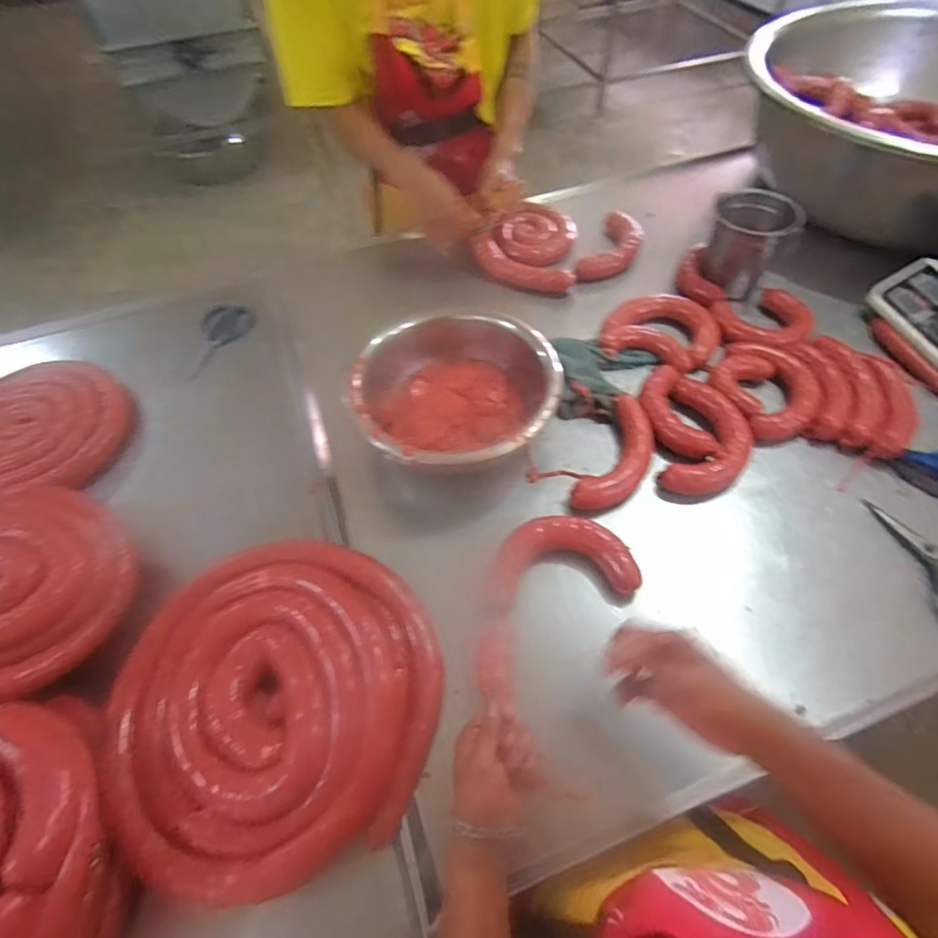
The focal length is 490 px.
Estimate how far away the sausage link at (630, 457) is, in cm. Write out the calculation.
Edges: (638, 401), (584, 515)
Physical span ≈ 17.9 cm
Apparent span = √((638 − 584)² + (515 − 401)²) = 126 px
Distance from the camera = focal length × physical span / apparent span = 490 × 17.9 / 126 = 69.6 cm
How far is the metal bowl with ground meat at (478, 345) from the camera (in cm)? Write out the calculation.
Edges: (349, 389), (563, 389)
Physical span ≈ 30.9 cm
Apparent span = 563 − 349 = 214 px
Distance from the camera = focal length × physical span / apparent span = 490 × 30.9 / 214 = 70.8 cm
